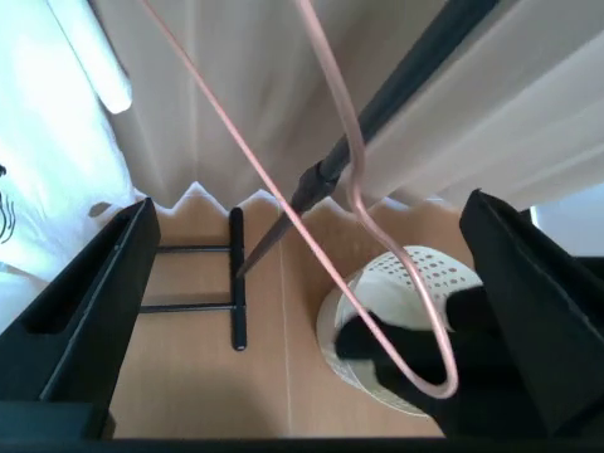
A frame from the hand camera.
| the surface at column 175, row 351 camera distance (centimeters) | 109 |
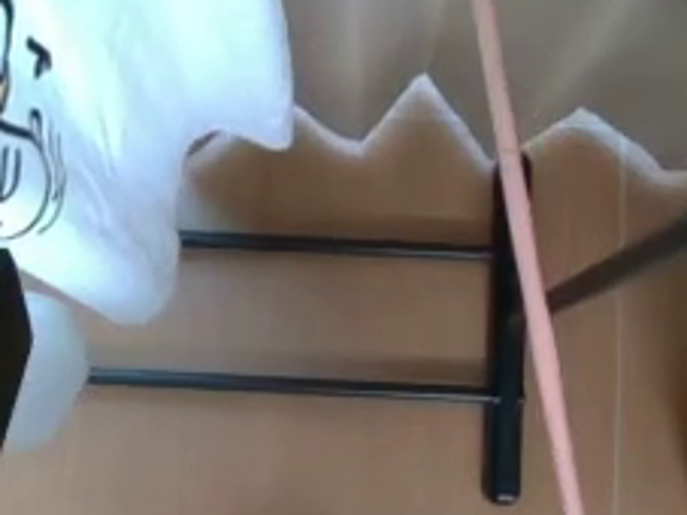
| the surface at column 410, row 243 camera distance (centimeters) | 117 |
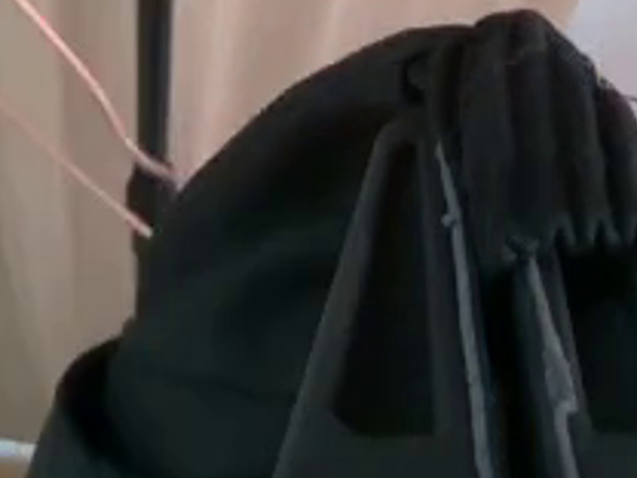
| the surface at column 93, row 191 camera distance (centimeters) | 105 |
